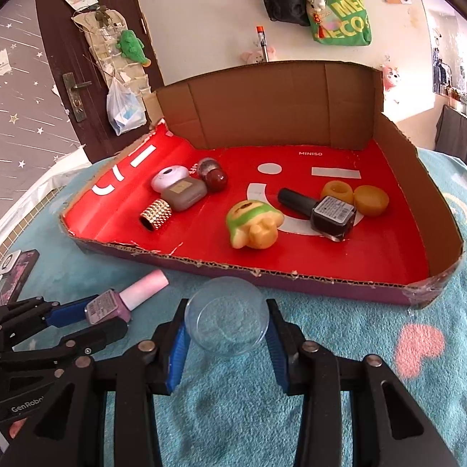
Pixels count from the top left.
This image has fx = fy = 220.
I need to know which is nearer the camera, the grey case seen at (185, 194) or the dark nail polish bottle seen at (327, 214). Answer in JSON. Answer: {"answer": "dark nail polish bottle"}
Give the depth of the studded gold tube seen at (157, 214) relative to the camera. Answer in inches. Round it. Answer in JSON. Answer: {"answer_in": 9}
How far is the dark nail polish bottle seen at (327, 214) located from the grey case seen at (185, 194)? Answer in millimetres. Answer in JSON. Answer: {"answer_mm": 149}
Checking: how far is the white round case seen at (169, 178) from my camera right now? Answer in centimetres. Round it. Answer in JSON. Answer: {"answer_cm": 27}
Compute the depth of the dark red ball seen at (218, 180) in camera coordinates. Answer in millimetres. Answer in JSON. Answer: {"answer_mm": 242}
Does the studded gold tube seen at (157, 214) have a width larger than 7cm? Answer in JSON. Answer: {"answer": false}
